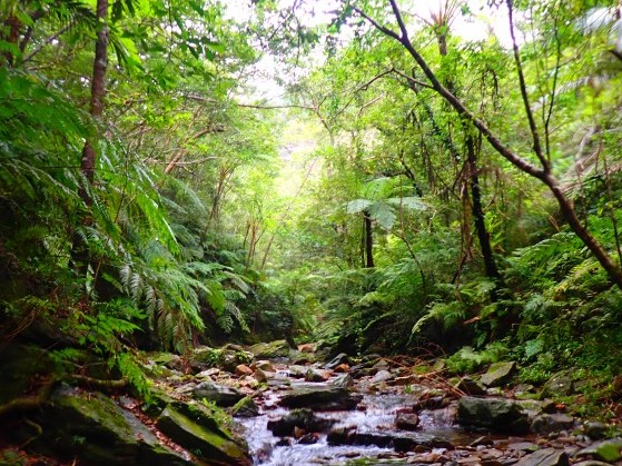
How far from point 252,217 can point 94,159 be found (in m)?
9.63

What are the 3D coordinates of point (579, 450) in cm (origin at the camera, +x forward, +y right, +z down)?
(312, 187, 152)

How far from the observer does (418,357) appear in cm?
751

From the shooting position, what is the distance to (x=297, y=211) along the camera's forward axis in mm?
14305

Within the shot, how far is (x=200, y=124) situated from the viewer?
1065 centimetres

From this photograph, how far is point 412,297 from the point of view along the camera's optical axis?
853 centimetres

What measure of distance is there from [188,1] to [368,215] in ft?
25.5

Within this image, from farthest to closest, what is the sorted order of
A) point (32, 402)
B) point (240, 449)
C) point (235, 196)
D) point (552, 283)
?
point (235, 196), point (552, 283), point (240, 449), point (32, 402)

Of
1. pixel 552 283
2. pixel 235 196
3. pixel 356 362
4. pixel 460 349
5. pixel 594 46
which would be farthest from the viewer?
pixel 235 196

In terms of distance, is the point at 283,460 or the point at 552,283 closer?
the point at 283,460

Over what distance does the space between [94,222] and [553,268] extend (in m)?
5.30

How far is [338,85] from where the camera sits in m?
5.83

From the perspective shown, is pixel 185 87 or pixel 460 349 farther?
pixel 185 87

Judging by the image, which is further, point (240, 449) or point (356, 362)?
point (356, 362)

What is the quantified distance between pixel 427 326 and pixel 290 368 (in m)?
2.70

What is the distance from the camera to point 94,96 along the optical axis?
14.1 ft

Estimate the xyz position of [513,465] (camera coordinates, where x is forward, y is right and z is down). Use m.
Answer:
(3.19, 1.44, 1.65)

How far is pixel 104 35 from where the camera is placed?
13.6 feet

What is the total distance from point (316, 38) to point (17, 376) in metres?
3.32

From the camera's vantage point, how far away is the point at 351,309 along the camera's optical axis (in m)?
10.4

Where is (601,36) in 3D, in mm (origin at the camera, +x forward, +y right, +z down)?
(4725, 3075, -2084)

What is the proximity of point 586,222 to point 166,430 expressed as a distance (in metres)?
4.00

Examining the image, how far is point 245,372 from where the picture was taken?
24.6 ft
